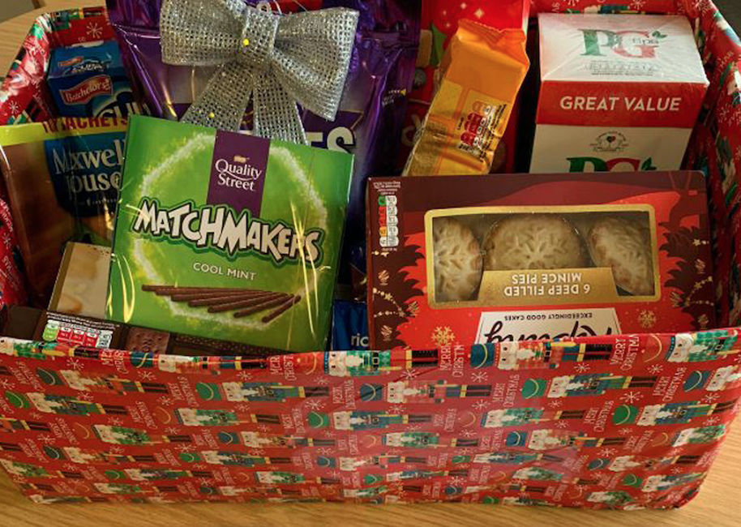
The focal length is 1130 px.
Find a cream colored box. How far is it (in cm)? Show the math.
Location: (82, 280)
Edges: (74, 314), (91, 245)
Span in the image = sqrt((91 - 74)^2 + (314 - 245)^2) = 71 px
Actual span: about 4.9 cm
Depth = focal length * actual span / span in the image = 1130 * 4.9 / 71 = 78.0 cm
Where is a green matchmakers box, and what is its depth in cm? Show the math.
Location: (228, 235)
Edges: (118, 201), (335, 272)
Span in the image = sqrt((335 - 118)^2 + (272 - 201)^2) = 228 px
Actual span: about 15.4 cm
Depth = focal length * actual span / span in the image = 1130 * 15.4 / 228 = 76.3 cm
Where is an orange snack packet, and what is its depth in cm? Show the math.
Location: (470, 101)
Edges: (438, 174), (503, 30)
Span in the image = sqrt((503 - 438)^2 + (174 - 30)^2) = 158 px
Actual span: about 10.7 cm
Depth = focal length * actual span / span in the image = 1130 * 10.7 / 158 = 76.5 cm
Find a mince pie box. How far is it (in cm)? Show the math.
Location: (537, 257)
Edges: (370, 264), (708, 250)
Span in the image = sqrt((708 - 370)^2 + (264 - 250)^2) = 338 px
Actual span: about 21.5 cm
Depth = focal length * actual span / span in the image = 1130 * 21.5 / 338 = 71.9 cm
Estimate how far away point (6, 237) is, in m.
0.770
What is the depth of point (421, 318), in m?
0.708
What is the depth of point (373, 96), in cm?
81.0
